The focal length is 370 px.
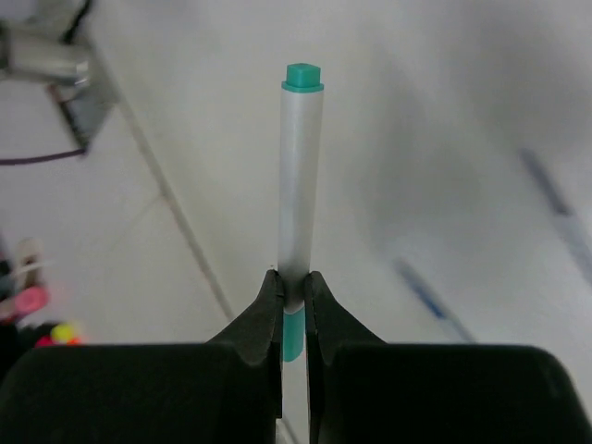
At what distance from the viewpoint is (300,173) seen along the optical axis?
0.112 m

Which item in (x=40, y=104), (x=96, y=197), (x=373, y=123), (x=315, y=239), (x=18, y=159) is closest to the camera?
(x=373, y=123)

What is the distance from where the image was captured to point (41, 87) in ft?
1.713

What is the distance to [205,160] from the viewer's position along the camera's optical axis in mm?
376

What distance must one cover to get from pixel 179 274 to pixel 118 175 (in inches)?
6.00

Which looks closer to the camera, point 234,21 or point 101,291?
point 234,21

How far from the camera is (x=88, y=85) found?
44.8 centimetres

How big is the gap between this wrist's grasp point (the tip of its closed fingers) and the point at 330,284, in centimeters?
17.7

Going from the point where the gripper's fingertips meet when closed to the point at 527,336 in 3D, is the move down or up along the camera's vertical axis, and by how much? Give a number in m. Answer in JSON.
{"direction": "down", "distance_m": 0.052}

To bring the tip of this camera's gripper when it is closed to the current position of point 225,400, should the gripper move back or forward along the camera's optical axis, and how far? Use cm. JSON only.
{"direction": "back", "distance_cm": 10.4}

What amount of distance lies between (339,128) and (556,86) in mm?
143

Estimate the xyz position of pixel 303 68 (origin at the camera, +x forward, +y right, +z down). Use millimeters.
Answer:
(98, 0, -43)

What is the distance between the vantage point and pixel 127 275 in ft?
1.606

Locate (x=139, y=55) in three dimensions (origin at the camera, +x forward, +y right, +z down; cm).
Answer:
(40.3, -18.3, -19.2)

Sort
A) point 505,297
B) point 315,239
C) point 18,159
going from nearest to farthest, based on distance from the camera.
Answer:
point 505,297
point 315,239
point 18,159

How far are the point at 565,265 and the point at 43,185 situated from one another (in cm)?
68.8

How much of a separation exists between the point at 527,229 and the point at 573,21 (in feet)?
0.393

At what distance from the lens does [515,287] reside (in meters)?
0.240

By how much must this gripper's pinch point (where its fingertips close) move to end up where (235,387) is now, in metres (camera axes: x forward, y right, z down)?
(-0.104, -0.006, -0.002)

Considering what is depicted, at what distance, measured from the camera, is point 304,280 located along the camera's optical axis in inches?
5.32

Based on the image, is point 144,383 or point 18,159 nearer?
point 144,383

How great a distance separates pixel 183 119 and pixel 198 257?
150 mm

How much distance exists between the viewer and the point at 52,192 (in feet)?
1.858

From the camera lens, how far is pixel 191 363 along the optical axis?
3.6 centimetres

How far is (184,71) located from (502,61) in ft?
0.953

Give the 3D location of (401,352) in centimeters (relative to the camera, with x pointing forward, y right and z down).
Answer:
(3.4, 0.9, 1.2)

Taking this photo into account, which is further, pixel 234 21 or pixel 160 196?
pixel 160 196
